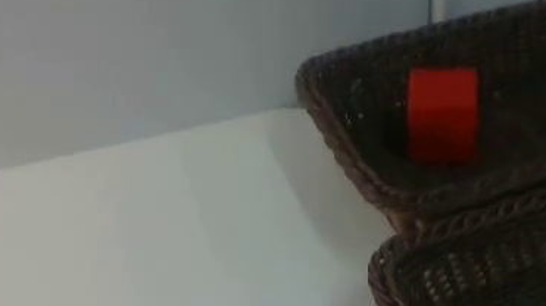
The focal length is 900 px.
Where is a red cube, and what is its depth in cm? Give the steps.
Location: (443, 94)
Edge pixels: (442, 69), (442, 162)
Span in the image = 162 - 69 = 93 px
True span ≈ 6.7 cm
Depth = focal length * true span / span in the image = 900 * 6.7 / 93 = 64.8 cm
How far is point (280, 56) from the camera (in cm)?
72.0
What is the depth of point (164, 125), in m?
0.725
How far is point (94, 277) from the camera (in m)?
0.618
